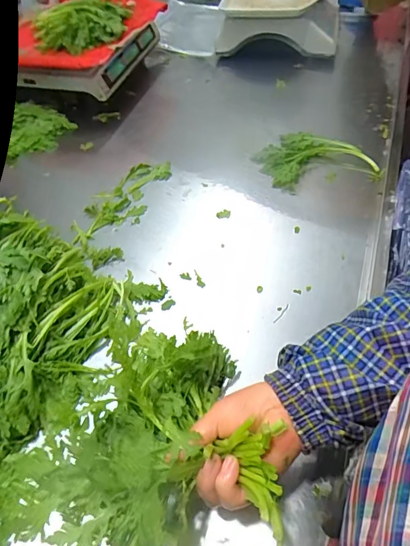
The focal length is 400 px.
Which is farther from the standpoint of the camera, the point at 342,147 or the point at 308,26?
the point at 308,26

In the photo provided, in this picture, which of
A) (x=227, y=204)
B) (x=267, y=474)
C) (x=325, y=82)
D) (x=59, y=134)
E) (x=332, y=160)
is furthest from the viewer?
(x=325, y=82)

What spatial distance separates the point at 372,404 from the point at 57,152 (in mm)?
745

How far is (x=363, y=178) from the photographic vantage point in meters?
0.689

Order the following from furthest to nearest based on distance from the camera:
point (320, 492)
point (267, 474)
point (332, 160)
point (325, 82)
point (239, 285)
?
point (325, 82) → point (332, 160) → point (239, 285) → point (320, 492) → point (267, 474)

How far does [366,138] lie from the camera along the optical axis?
0.738 meters

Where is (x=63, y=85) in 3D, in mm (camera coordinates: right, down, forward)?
(-294, -392, 817)

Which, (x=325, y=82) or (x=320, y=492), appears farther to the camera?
(x=325, y=82)

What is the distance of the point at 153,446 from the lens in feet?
1.166

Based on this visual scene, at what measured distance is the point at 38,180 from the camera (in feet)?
2.520

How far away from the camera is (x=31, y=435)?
1.461ft

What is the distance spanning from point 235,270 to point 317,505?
0.302 metres

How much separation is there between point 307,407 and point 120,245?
1.333 ft

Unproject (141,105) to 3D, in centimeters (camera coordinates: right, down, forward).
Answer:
(-14.5, -38.5, 90.4)

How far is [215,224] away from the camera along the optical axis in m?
0.640

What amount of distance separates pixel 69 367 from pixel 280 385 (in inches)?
10.83

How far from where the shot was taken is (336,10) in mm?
1006

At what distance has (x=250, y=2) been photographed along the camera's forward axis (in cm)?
95.2

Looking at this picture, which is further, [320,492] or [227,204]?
[227,204]

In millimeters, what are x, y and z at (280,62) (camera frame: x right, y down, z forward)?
(177, -492, 920)

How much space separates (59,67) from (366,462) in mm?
832

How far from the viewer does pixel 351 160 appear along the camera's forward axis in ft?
2.321

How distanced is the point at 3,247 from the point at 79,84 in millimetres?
469
